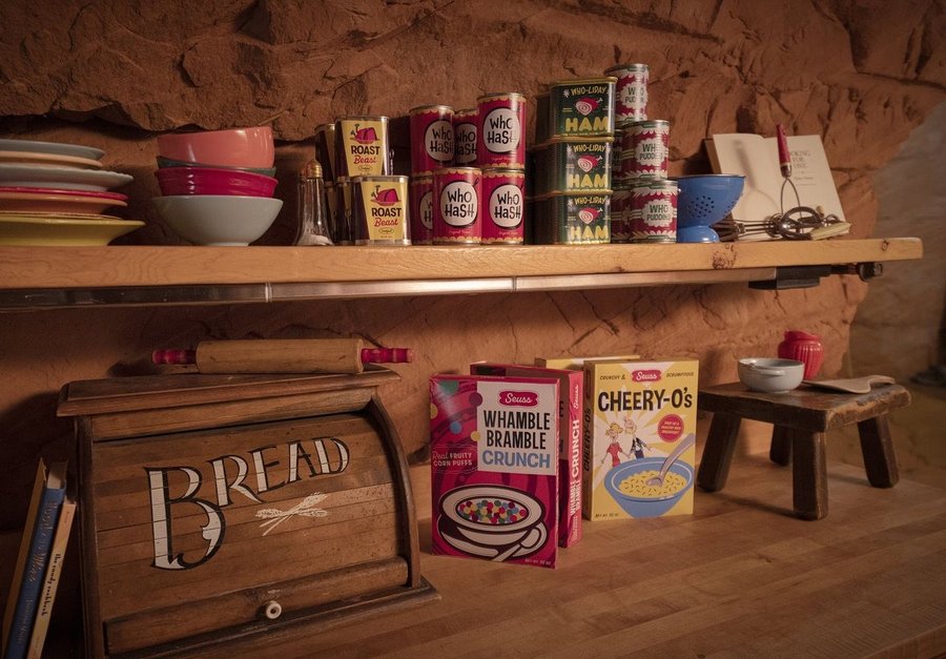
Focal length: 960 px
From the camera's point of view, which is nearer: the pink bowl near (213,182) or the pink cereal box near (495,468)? The pink bowl.
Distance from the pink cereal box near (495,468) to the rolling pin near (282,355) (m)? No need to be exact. 0.4 metres.
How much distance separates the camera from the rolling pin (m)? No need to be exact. 1.4 metres.
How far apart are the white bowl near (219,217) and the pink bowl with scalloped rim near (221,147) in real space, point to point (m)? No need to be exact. 0.1 metres.
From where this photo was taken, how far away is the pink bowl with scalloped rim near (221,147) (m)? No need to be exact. 1.3 metres.
